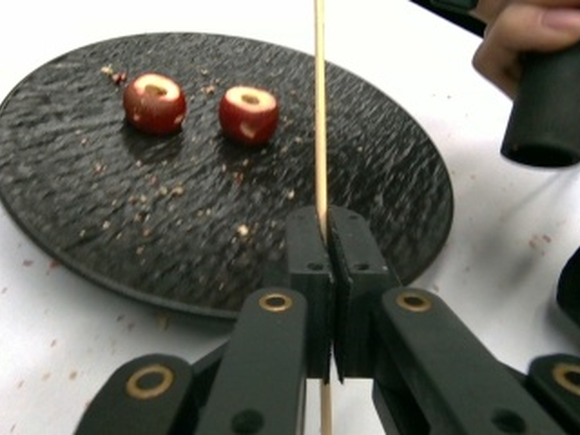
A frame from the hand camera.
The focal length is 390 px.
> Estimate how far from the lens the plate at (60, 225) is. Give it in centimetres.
13.0 centimetres
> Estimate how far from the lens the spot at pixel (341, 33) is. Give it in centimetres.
37.4 centimetres
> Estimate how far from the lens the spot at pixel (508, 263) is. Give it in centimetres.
19.8 centimetres
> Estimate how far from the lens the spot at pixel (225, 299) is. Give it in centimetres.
12.5 centimetres
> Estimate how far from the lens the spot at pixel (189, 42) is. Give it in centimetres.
24.6 centimetres
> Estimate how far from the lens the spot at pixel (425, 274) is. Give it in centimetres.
18.1 centimetres
